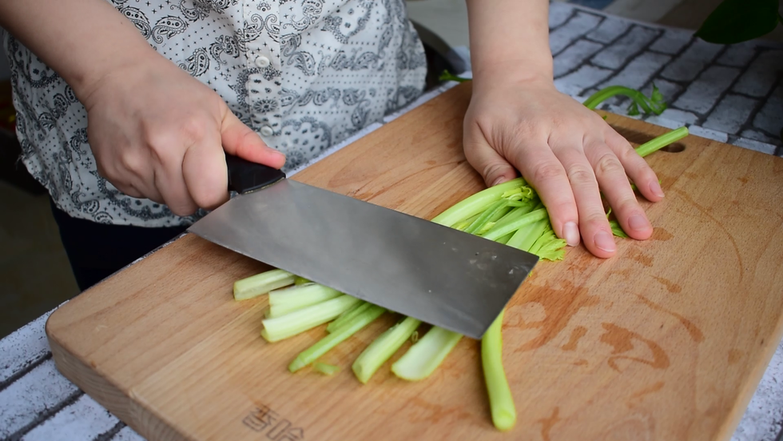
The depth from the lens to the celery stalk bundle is 46.3 centimeters.
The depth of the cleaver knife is 50.5 centimeters.
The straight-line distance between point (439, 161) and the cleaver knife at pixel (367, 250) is 14.6 centimeters.
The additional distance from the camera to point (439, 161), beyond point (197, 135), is 12.0 centimeters.
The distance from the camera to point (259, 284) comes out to 49.8 centimeters.
